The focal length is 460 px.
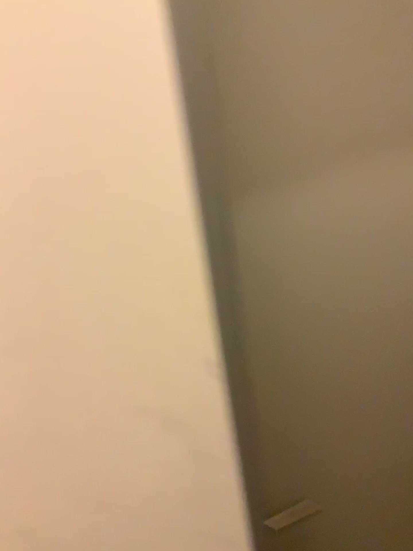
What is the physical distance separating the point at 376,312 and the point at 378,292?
0.12 ft

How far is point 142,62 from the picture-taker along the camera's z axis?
42 cm

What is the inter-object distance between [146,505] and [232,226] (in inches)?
17.0

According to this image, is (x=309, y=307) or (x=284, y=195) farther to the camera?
(x=309, y=307)

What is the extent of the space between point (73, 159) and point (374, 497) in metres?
0.96

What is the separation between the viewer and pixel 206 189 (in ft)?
2.16

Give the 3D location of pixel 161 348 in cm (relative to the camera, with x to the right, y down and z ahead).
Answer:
(-5, 9, 53)

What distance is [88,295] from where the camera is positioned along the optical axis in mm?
478

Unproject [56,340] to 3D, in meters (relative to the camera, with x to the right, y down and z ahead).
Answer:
(-0.16, 0.07, 0.49)

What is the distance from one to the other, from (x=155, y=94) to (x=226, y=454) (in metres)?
0.44

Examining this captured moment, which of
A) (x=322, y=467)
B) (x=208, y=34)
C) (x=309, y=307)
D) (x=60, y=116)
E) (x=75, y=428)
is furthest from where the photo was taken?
(x=322, y=467)

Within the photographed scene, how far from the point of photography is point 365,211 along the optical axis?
2.58 feet

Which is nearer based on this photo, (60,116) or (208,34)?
(60,116)

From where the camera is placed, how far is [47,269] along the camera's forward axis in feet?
1.52

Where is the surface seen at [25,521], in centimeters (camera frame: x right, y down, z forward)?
(-21, 29, 53)

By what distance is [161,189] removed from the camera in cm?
47

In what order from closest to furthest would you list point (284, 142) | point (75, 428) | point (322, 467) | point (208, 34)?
point (75, 428) < point (208, 34) < point (284, 142) < point (322, 467)

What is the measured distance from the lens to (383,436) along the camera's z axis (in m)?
0.96

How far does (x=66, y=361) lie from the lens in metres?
0.50

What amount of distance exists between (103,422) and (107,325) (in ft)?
0.41

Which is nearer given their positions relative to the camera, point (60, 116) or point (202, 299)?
point (60, 116)

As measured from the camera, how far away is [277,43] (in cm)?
65

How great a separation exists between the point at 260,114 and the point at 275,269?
0.25 meters
